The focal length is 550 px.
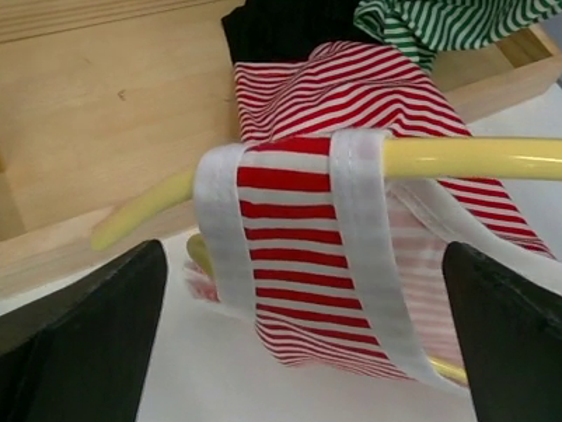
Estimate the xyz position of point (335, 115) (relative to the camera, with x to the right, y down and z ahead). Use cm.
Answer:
(4.2, -7.3, 41.2)

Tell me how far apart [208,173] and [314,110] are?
300mm

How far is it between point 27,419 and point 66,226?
299 millimetres

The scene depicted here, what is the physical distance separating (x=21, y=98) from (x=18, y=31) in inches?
2.55

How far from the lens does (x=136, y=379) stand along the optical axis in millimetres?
131

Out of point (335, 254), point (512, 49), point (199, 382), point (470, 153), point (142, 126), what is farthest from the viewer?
point (512, 49)

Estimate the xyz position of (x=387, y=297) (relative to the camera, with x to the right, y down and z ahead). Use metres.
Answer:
(0.028, 0.022, 0.141)

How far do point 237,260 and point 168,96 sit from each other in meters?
0.368

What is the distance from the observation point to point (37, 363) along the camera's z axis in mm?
85

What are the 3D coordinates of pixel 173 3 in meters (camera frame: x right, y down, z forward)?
(-0.103, -0.199, 0.522)

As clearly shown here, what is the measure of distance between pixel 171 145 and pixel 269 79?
0.353 feet

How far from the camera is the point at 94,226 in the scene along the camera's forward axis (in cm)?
36.7

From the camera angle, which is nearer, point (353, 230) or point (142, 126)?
point (353, 230)

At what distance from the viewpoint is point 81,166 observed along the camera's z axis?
1.431 ft

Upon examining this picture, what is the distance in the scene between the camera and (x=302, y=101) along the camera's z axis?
432mm

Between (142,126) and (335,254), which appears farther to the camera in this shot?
(142,126)

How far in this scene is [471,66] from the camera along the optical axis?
58.3 cm

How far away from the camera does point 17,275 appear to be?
0.364 m

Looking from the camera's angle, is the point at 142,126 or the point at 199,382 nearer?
the point at 199,382

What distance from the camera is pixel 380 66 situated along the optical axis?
1.463 feet

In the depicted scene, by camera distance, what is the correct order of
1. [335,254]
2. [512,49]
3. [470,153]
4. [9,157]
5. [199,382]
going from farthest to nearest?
[512,49], [9,157], [199,382], [335,254], [470,153]

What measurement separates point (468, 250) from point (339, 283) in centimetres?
3.4

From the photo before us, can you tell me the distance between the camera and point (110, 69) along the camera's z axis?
19.05 inches
